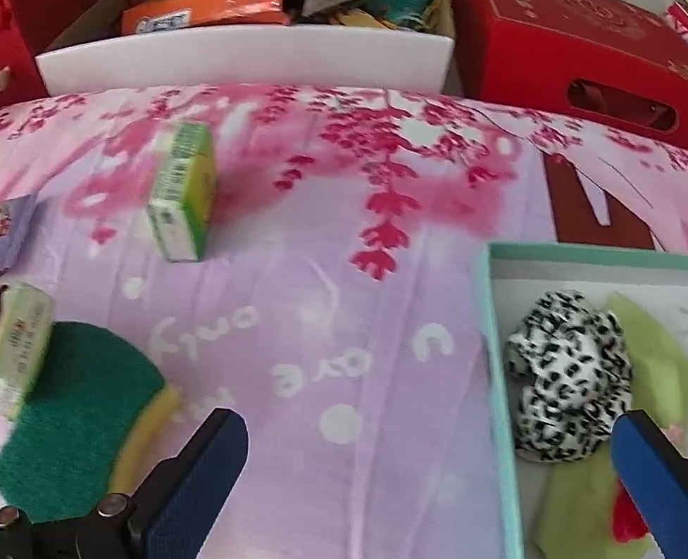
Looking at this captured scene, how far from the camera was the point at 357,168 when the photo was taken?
265mm

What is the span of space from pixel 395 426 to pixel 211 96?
273 mm

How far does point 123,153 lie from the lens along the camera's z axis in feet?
0.892

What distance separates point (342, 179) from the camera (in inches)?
10.21

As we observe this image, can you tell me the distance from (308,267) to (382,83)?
194 millimetres

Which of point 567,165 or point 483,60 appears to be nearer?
point 567,165

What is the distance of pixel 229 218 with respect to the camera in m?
0.244

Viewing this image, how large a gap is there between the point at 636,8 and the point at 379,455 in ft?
2.229

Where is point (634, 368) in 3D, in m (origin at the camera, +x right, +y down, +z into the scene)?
(0.136, 0.043, 0.169)

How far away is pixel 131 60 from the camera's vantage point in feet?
1.053

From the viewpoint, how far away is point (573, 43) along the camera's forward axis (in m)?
0.327

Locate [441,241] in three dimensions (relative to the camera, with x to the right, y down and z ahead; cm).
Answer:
(5.4, -2.2, 23.8)

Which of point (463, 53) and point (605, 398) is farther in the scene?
point (463, 53)

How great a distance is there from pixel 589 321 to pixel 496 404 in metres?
0.054

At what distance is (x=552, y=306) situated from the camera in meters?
0.186

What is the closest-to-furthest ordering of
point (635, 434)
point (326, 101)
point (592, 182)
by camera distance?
point (635, 434) < point (592, 182) < point (326, 101)

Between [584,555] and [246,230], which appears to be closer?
[584,555]

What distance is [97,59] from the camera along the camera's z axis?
318mm

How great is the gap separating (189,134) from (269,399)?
14.4 centimetres

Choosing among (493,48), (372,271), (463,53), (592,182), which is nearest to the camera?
(372,271)

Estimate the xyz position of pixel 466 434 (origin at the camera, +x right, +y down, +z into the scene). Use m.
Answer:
(0.053, 0.070, 0.180)

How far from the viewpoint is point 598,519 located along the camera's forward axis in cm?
14.9

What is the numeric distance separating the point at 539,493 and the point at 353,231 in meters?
0.165
